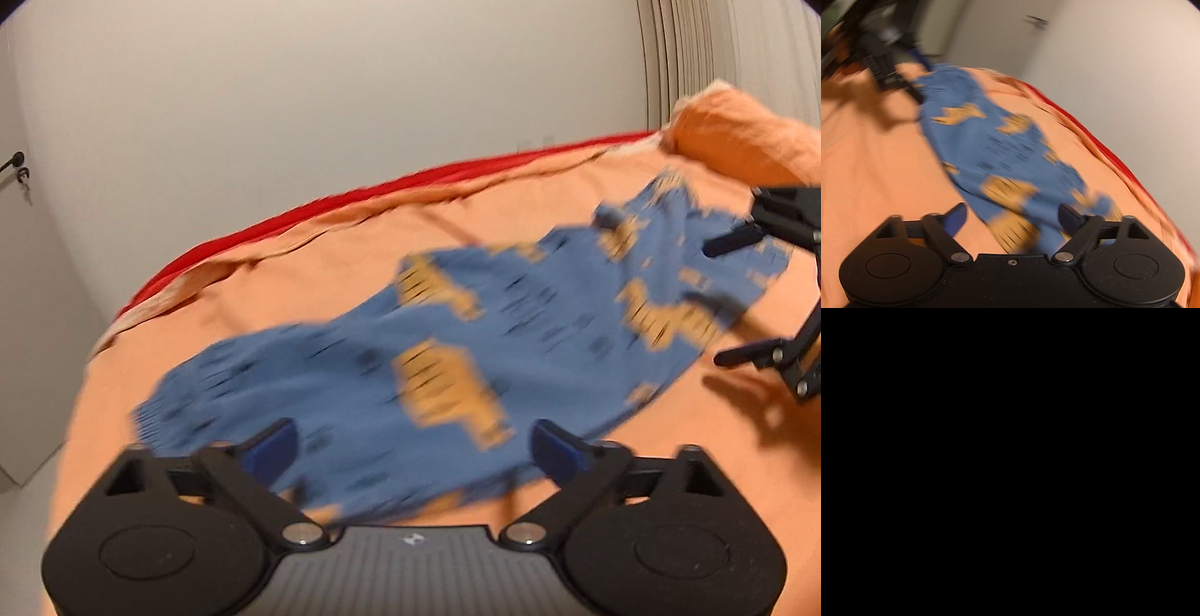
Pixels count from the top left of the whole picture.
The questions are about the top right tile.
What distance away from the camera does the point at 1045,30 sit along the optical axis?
124.9 cm

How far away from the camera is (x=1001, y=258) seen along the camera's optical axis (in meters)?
0.057

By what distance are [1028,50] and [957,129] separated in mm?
1537

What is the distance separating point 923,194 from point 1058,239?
148 millimetres

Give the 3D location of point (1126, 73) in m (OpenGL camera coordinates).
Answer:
(0.857, 0.682, -1.005)

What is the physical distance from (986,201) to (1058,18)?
5.569 ft

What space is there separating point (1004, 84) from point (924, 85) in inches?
11.19

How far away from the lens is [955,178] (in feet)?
0.603

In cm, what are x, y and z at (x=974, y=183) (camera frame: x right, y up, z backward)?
(-4.3, -2.2, -19.0)

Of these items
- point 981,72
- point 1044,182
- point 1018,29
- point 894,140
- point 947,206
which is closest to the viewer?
point 947,206

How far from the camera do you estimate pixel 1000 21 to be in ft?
4.111

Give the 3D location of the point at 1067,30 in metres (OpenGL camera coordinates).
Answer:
(0.467, 1.144, -1.144)

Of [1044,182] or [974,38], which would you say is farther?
[974,38]

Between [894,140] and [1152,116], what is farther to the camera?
[1152,116]

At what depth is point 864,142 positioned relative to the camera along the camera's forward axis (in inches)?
6.17

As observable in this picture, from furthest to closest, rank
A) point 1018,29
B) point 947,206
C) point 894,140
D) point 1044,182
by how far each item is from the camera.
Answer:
point 1018,29
point 1044,182
point 894,140
point 947,206

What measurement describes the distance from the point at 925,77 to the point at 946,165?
0.261 m

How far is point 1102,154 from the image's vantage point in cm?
43.4

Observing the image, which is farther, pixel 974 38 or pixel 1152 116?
pixel 974 38

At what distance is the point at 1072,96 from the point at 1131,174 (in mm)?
1025

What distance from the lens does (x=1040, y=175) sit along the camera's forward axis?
0.814 ft

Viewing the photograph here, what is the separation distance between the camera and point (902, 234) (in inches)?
2.57

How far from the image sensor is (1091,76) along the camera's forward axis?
1187 mm
